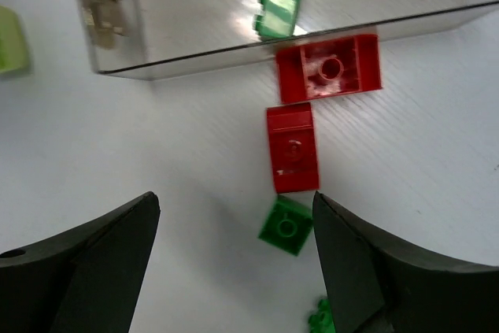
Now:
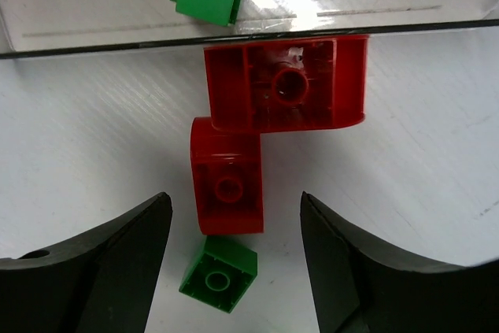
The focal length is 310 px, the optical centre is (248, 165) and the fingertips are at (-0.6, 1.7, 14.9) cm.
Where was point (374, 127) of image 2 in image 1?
[394, 106]
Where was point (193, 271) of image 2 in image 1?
[268, 219]
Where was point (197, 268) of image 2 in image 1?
[272, 217]
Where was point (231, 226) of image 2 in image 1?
[296, 180]
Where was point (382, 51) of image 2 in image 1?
[391, 52]
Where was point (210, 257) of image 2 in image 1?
[281, 206]
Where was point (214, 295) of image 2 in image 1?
[284, 241]
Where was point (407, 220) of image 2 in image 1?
[432, 178]
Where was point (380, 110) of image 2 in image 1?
[397, 93]
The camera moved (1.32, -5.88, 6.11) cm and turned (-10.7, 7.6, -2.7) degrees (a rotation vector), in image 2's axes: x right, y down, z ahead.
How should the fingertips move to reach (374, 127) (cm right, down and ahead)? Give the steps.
In image 1: (394, 106)
Lens distortion: small
With the camera's turn undone = (394, 106) rotated by (10.7, -7.6, 2.7) degrees = (356, 54)
Disparity in y = 54 - 127 = -73 px
Pixels from centre = 54 - 165 = -111 px
Depth = (focal length · move down - pixels from centre · move ahead) / disparity = (310 · (-5.88) - (-111) · 6.11) / (-73) = (-1822.8 - (-678.21)) / (-73) = -1144.59 / (-73) = 15.7 cm
Right of the camera = (x - centre x) · depth / focal length = (374 - 248) · 15.7 / 310 = 6.4 cm
Down from the camera = (y - centre y) · depth / focal length = (127 - 165) · 15.7 / 310 = -1.9 cm
Offset = (right, down, depth) - fingertips = (6.4, -1.9, 15.7) - (-0.6, 1.7, 14.9) = (7.0, -3.6, 0.8) cm
Between the fingers? no
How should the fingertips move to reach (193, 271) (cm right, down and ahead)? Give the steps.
In image 1: (268, 219)
Lens distortion: small
With the camera's turn undone = (268, 219) rotated by (10.7, -7.6, 2.7) degrees = (226, 160)
Disparity in y = 160 - 271 = -111 px
Pixels from centre = 160 - 165 = -5 px
Depth = (focal length · move down - pixels from centre · move ahead) / disparity = (310 · (-5.88) - (-5) · 6.11) / (-111) = (-1822.8 - (-30.55)) / (-111) = -1792.25 / (-111) = 16.1 cm
Right of the camera = (x - centre x) · depth / focal length = (193 - 248) · 16.1 / 310 = -2.9 cm
Down from the camera = (y - centre y) · depth / focal length = (271 - 165) · 16.1 / 310 = 5.5 cm
Offset = (right, down, depth) - fingertips = (-2.9, 5.5, 16.1) - (-0.6, 1.7, 14.9) = (-2.3, 3.8, 1.2) cm
Between the fingers? no
